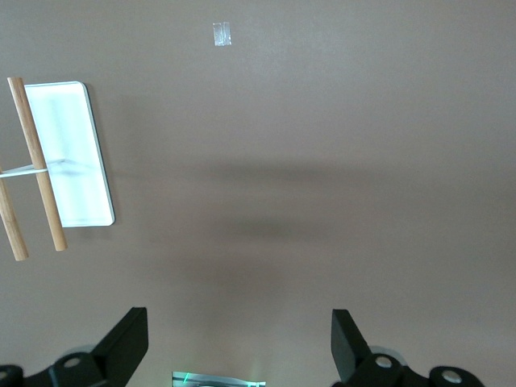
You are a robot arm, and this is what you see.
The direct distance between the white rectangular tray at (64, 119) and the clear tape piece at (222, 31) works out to 11.5 inches.
